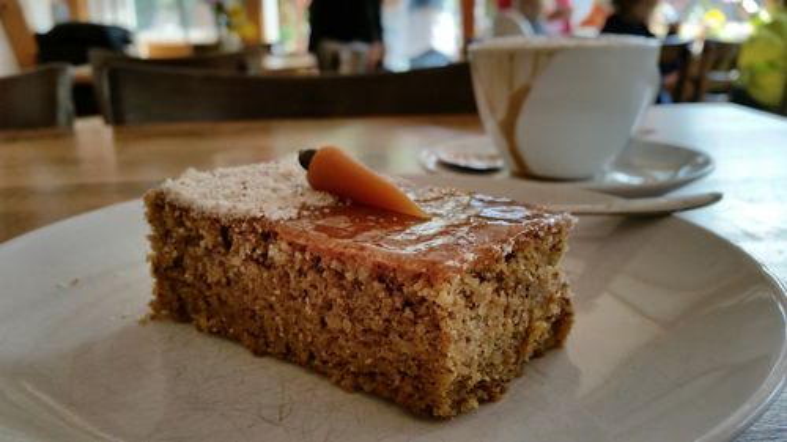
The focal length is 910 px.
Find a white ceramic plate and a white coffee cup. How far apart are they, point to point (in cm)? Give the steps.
White ceramic plate: at (614, 180), depth ≈ 51.1 cm
White coffee cup: at (562, 99), depth ≈ 49.3 cm
Difference across the image ≈ 5.3 cm
Depth difference = 51.1 - 49.3 = 1.8 cm
Distance = √(difference across the image² + depth difference²) = √(5.3² + 1.8²) = 5.6 cm
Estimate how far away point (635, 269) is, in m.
0.384
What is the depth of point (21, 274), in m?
0.364
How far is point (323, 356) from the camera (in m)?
0.346
